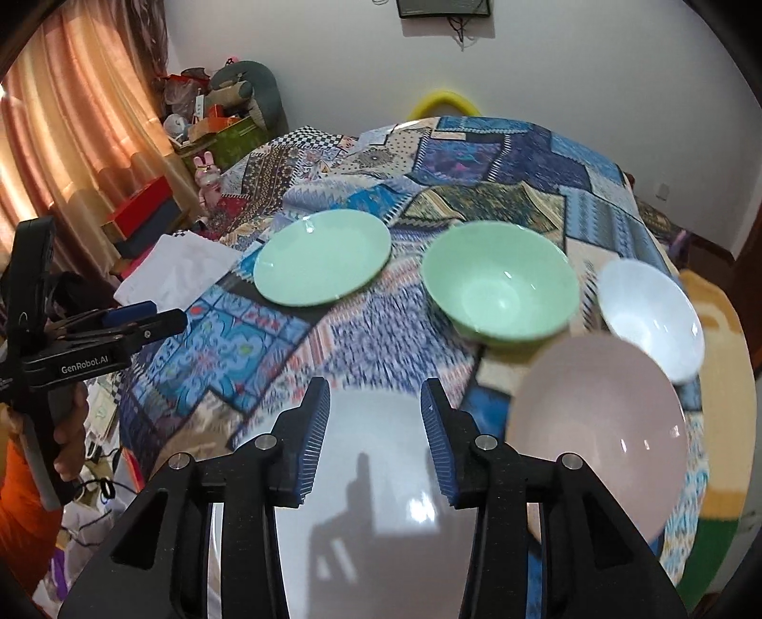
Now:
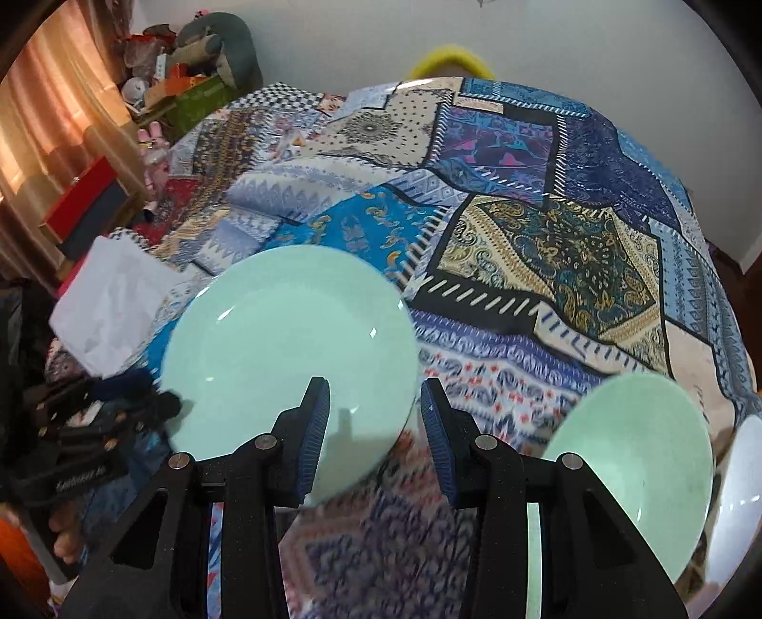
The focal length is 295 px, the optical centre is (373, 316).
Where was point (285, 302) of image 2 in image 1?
[326, 234]
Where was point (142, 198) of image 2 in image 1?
[194, 214]
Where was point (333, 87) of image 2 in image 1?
[348, 129]
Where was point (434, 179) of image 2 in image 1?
[408, 180]
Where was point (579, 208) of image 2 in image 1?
[502, 186]
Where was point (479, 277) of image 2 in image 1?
[425, 216]
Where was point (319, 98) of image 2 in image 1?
[339, 138]
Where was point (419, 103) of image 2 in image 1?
[408, 139]
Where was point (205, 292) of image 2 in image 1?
[281, 232]
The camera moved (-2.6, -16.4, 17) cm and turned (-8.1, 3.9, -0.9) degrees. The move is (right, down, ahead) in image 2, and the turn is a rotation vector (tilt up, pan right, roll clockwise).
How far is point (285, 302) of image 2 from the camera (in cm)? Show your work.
In image 1: (326, 234)
Lens distortion: small
Without the rotation = (326, 234) rotated by (8.1, -3.9, 0.9) degrees = (304, 184)
Parallax in y = 184 - 302 = -118 px
Pixels from centre = 184 - 316 = -132 px
Depth = (focal length × move down - pixels from centre × move ahead) / parallax = (295 × (-16.4) - (-132) × 17) / (-118) = (-4838 - (-2244)) / (-118) = -2594 / (-118) = 22.0 cm
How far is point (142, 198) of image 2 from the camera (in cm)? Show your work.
In image 1: (194, 214)
Lens distortion: too large to triangulate
Depth by eye ≈ 65.5 cm
